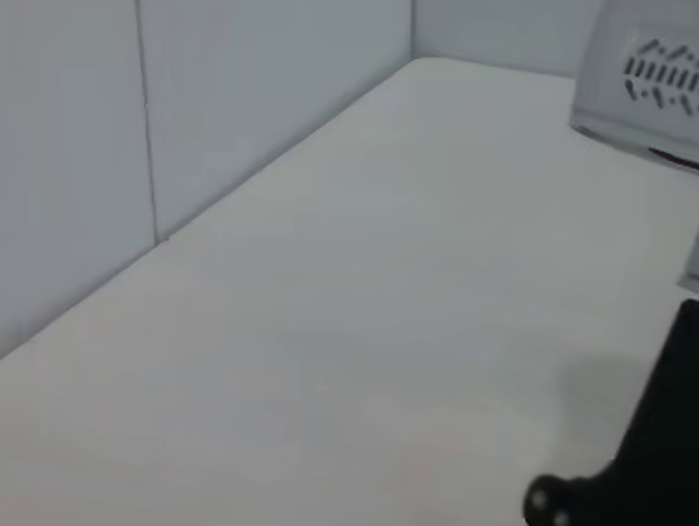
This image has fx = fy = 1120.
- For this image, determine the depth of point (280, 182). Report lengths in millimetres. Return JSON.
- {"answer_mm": 751}
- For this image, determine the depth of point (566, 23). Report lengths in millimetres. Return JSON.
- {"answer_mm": 907}
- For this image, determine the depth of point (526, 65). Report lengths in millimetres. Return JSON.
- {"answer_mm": 941}
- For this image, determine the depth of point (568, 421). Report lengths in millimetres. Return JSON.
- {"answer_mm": 532}
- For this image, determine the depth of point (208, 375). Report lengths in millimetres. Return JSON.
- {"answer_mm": 559}
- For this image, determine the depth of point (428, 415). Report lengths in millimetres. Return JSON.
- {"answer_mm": 533}
